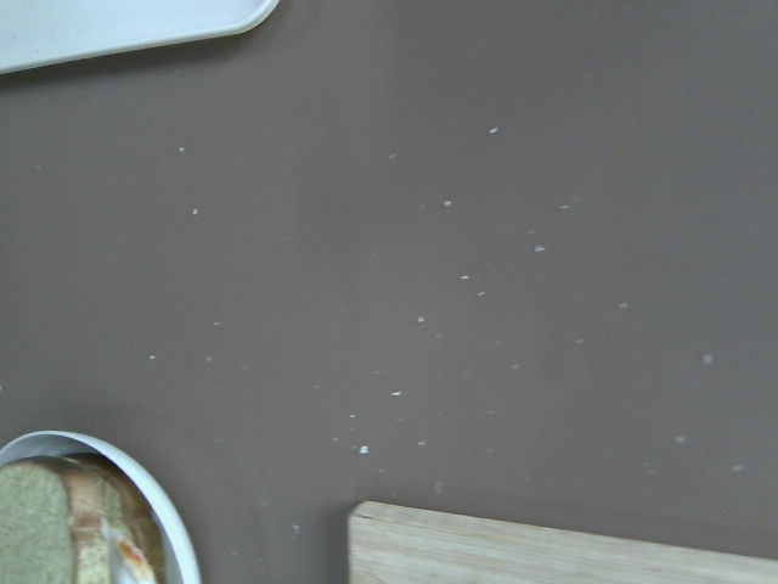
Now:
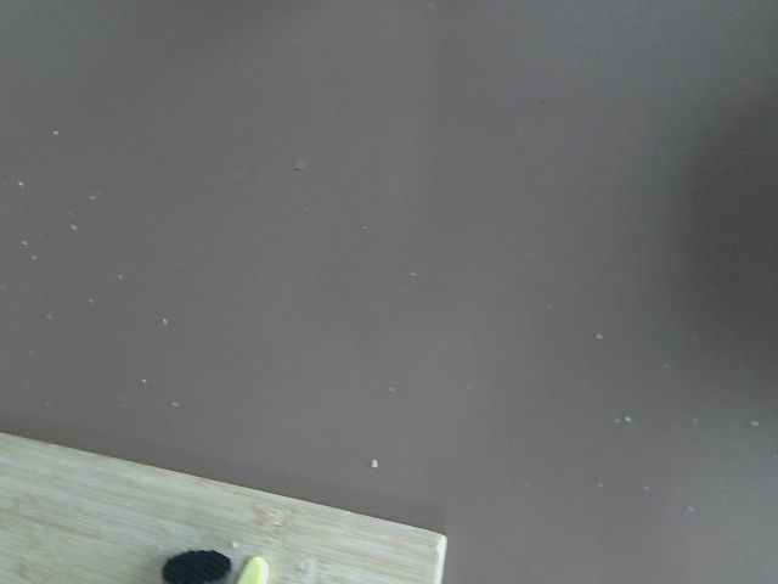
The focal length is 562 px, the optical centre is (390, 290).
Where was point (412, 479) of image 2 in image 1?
out of view
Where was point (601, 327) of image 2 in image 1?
out of view
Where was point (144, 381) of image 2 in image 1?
[680, 440]
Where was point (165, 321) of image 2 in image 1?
[708, 358]
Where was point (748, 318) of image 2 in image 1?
out of view
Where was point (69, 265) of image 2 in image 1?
[538, 298]
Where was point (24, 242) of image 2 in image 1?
[463, 275]
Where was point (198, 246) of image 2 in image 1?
[755, 251]
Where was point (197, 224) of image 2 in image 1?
[749, 221]
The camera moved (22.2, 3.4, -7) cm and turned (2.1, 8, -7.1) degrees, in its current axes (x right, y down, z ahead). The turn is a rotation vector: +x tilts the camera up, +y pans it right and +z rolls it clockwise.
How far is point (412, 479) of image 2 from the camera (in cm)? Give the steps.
Same point in image 1: out of view, so can't triangulate
Depth by eye: about 28.4 cm
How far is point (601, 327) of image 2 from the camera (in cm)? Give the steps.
Same point in image 1: out of view, so can't triangulate
Depth by eye: about 26.2 cm
